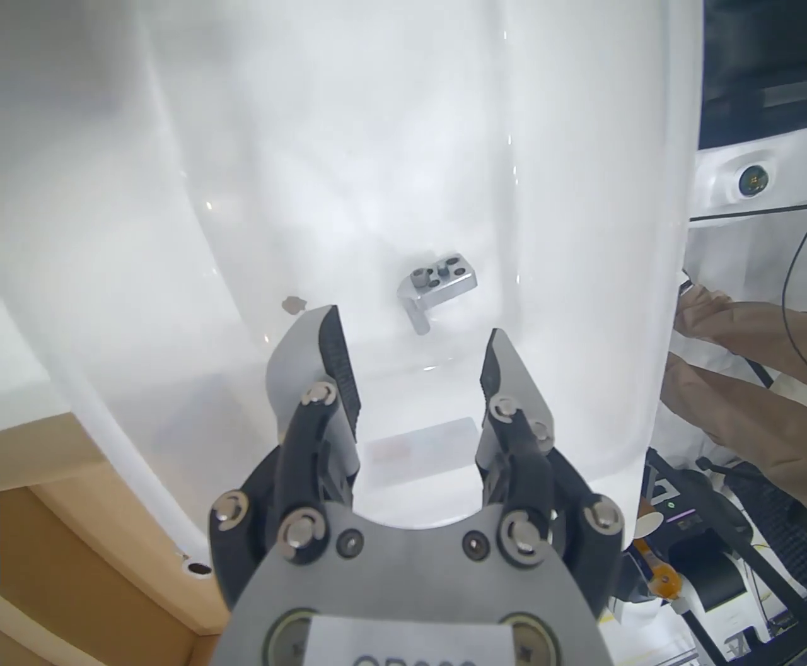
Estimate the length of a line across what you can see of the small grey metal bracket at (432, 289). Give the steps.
True span: about 4.4 cm
Endpoints: (407, 314), (464, 259)
Span in the image = sqrt((464 - 407)^2 + (314 - 259)^2) = 79 px
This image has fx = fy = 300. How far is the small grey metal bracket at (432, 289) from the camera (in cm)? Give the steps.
Depth = focal length * true span / span in the image = 300 * 4.4 / 79 = 16.7 cm
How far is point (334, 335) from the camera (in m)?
0.121
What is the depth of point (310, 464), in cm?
7.6
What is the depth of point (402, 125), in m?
0.147
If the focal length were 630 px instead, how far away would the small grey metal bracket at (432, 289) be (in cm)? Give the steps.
Depth = focal length * true span / span in the image = 630 * 4.4 / 79 = 35.1 cm
